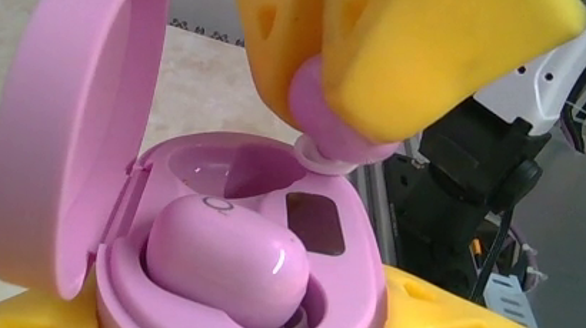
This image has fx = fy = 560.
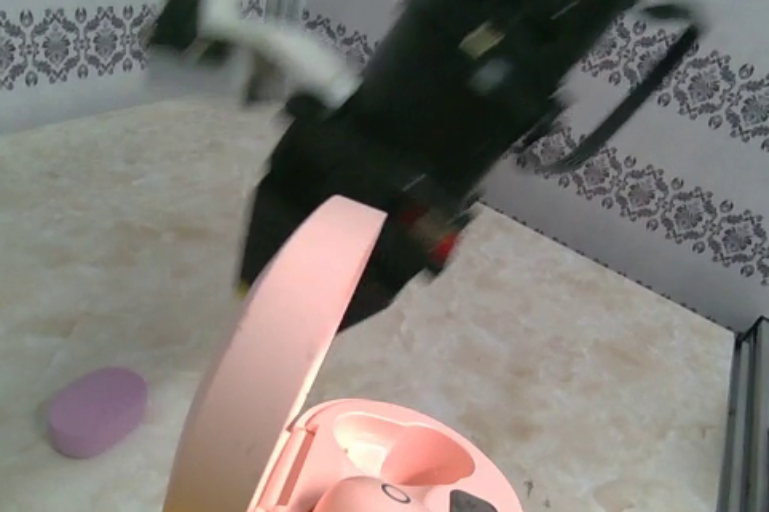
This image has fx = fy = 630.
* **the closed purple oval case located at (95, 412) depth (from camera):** 35.3 centimetres.
